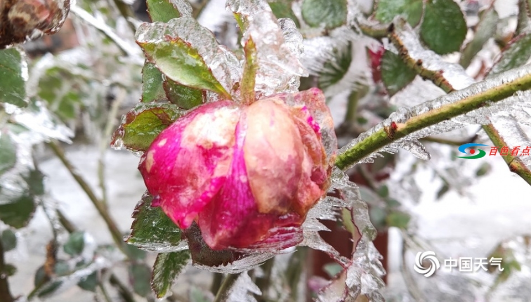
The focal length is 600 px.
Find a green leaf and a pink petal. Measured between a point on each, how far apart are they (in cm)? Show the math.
Green leaf: pixel (180, 52), depth ≈ 17.2 cm
Pink petal: pixel (191, 161), depth ≈ 15.8 cm
Gap in the image plane ≈ 3.1 cm
Depth gap = 17.2 - 15.8 = 1.4 cm
Distance = √(gap in the image plane² + depth gap²) = √(3.1² + 1.4²) = 3.4 cm
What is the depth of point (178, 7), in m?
0.189
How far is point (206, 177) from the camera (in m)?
0.156
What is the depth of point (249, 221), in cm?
15.5
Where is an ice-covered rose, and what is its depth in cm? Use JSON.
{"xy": [245, 168], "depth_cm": 15.2}
